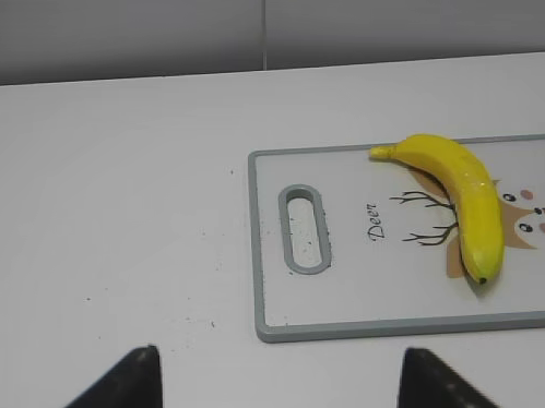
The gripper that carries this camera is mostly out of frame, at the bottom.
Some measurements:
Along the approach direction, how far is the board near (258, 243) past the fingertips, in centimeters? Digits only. 35.4
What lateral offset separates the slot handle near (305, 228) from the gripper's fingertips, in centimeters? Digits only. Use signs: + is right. +2.8
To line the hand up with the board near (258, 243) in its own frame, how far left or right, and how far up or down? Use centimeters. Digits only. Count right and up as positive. [-1.5, -9.5]
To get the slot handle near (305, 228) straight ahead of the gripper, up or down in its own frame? down
